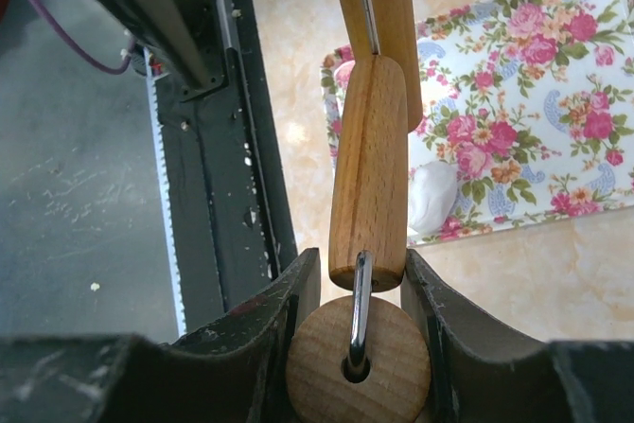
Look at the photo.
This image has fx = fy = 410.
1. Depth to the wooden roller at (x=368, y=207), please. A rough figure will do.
12 centimeters.
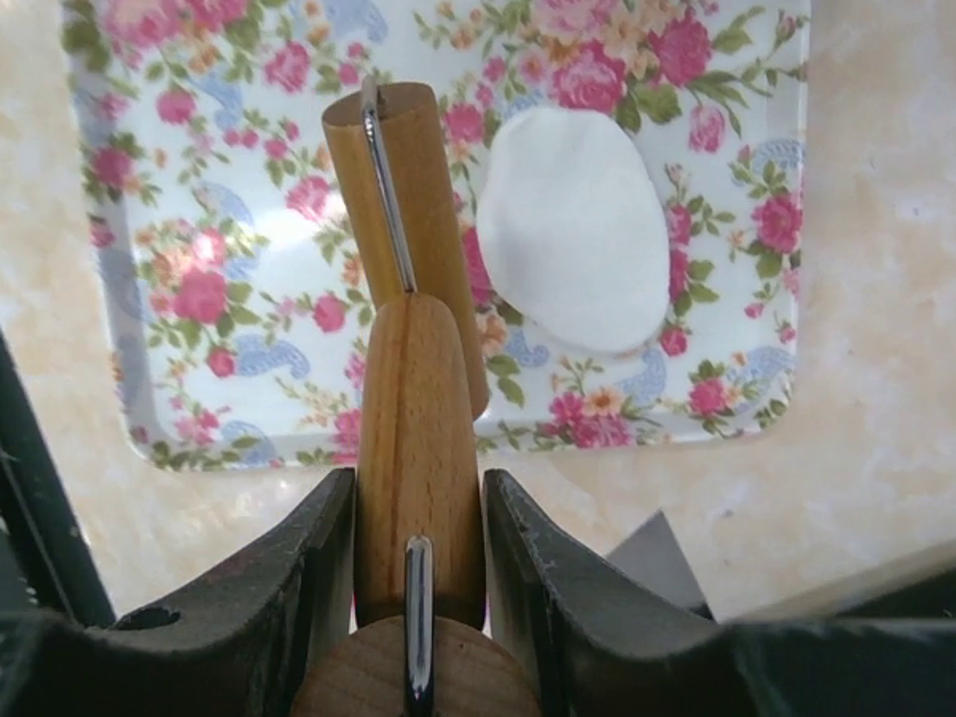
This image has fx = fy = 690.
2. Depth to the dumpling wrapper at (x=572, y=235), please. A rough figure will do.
28 centimeters.
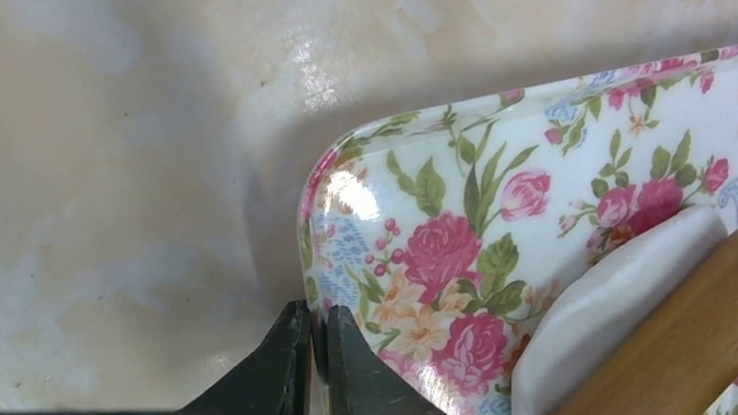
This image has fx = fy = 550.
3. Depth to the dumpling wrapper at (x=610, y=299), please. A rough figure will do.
18 centimeters.
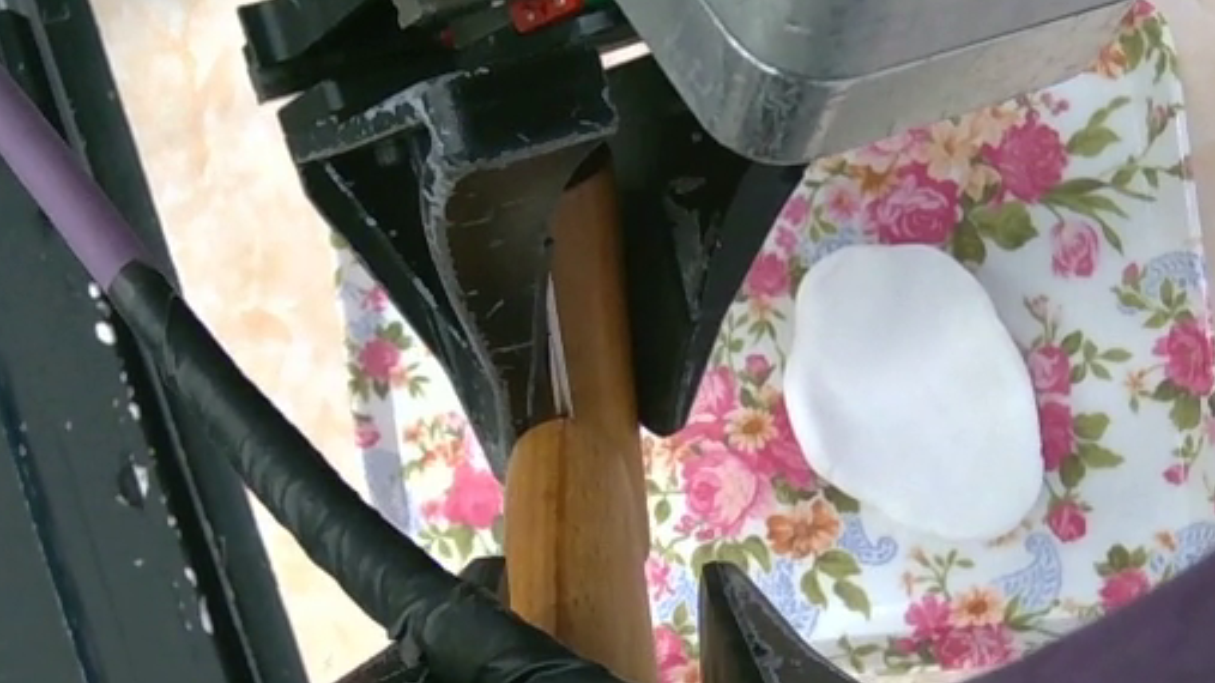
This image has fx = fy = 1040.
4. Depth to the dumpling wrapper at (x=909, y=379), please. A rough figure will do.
34 centimeters.
